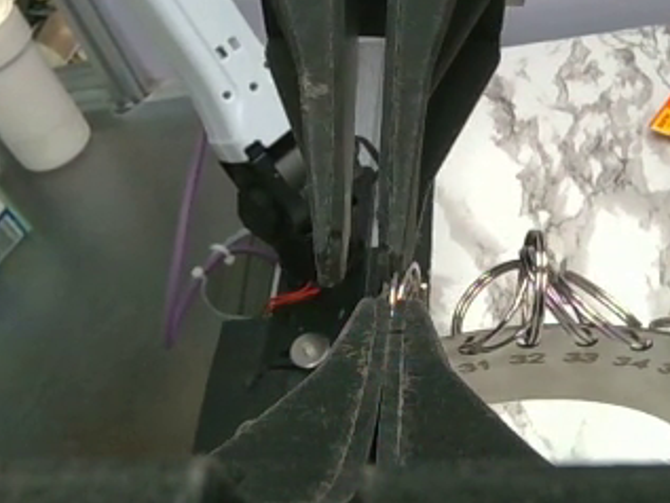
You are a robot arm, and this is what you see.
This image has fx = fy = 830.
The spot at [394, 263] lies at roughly 16.2 cm from the camera.
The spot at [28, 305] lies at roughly 74.8 cm from the camera.
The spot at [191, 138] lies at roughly 83.9 cm from the camera.
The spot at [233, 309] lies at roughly 67.3 cm from the camera.
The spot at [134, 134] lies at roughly 86.9 cm from the camera.
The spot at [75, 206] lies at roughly 81.9 cm from the camera.
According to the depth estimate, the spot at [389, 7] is 15.7 cm from the camera.
